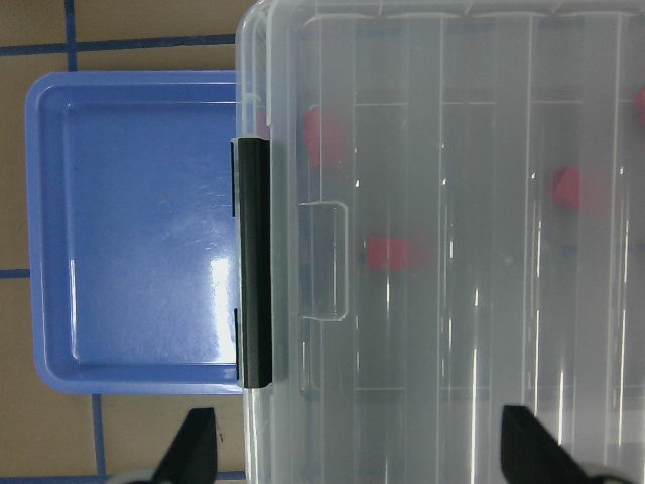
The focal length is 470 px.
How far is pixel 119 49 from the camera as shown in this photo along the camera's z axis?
1.636ft

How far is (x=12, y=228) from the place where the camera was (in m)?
0.51

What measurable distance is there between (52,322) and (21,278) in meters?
0.06

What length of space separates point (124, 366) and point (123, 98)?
290 millimetres

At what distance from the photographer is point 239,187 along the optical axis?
1.080ft

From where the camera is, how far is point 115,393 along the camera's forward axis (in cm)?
49.8

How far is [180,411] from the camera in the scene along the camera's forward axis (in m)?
0.52

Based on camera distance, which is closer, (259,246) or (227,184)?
(259,246)

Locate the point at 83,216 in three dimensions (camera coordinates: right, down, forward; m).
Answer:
(-0.265, -0.027, 0.506)

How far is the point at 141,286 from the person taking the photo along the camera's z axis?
50.9cm

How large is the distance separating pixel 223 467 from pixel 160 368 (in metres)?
0.13

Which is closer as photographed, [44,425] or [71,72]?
[71,72]

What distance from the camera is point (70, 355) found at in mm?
512

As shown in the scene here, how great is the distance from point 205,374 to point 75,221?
0.717ft

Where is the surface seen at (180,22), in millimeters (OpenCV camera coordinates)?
(-155, -233, 495)

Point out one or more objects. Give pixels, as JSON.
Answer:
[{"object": "lid", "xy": [454, 252]}]

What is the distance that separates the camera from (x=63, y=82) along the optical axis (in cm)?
47.8

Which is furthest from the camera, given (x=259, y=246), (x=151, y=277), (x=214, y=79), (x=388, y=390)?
(x=151, y=277)
